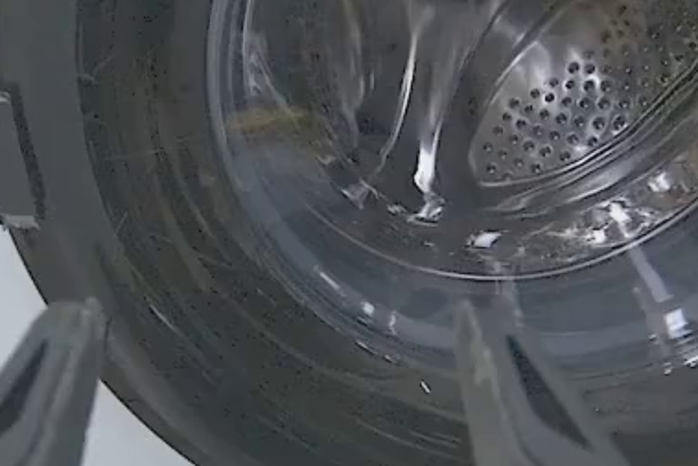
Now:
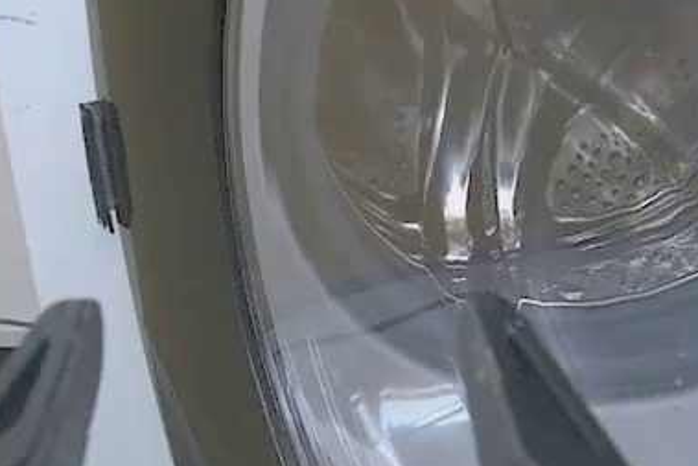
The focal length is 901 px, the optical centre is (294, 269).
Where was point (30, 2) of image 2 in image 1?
out of view
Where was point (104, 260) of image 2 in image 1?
[1, 251]
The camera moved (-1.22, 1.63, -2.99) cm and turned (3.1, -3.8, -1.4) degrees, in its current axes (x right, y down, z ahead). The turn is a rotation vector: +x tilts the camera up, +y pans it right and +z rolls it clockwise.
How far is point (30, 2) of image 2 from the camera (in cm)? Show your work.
In image 1: out of view, so can't triangulate
Depth ≈ 42.7 cm
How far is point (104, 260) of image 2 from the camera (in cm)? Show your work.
In image 1: (1, 251)
Lens distortion: small
With the camera's turn undone = (1, 251) rotated by (-3.1, 3.8, 1.4) degrees = (66, 293)
Disparity in x = 66 - 104 = -38 px
Pixels from centre = 66 - 294 = -228 px
Depth = (focal length · move right - pixels from centre · move ahead) / disparity = (901 · (-1.22) - (-228) · (-2.99)) / (-38) = (-1099.22 - 681.72) / (-38) = -1780.94 / (-38) = 46.9 cm
